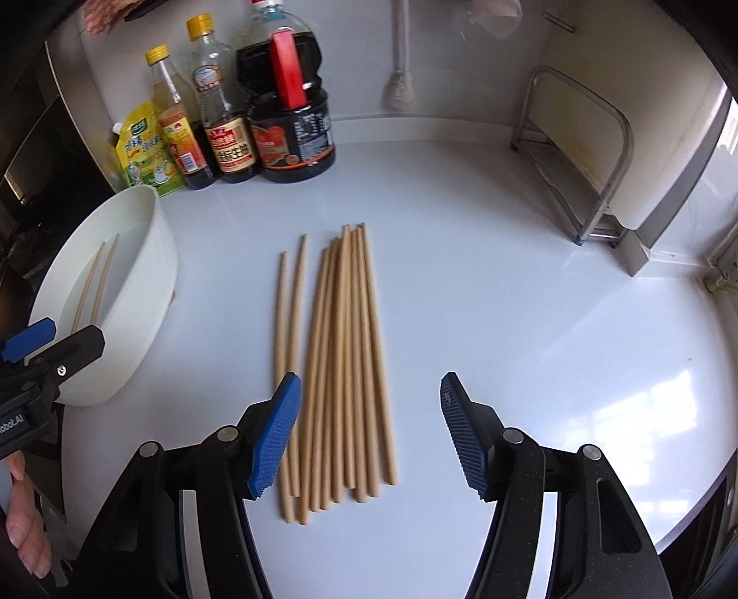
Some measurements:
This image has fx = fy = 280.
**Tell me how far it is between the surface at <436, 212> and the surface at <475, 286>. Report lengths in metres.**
0.102

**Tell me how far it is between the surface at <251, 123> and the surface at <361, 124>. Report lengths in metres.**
0.165

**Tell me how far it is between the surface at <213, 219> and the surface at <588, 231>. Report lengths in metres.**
0.458

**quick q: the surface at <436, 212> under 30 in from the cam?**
Yes

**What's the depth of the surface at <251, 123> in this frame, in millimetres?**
259

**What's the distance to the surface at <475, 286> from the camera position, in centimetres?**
24.4

